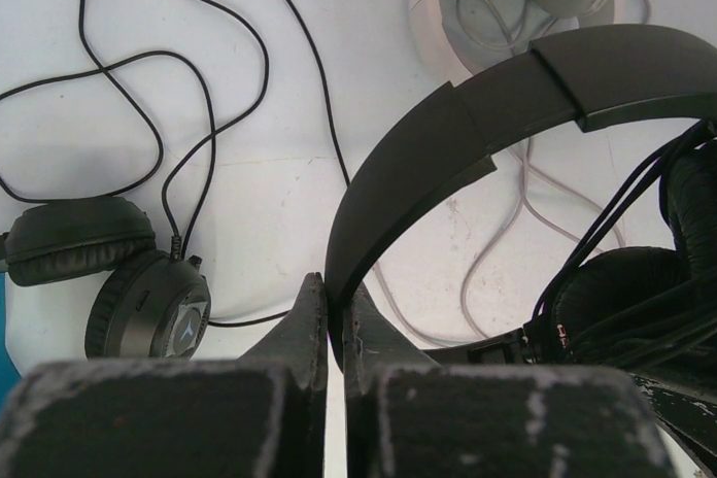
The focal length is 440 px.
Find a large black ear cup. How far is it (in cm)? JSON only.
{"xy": [73, 238], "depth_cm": 29.9}
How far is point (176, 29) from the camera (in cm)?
40.2
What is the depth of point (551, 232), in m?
0.419
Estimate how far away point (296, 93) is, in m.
0.407
